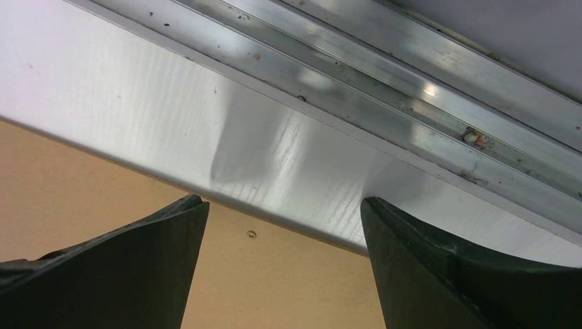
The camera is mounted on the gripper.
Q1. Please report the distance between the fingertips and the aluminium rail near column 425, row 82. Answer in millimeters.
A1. about 86 mm

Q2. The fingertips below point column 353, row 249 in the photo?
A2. no

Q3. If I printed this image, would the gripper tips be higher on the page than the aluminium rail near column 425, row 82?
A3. no

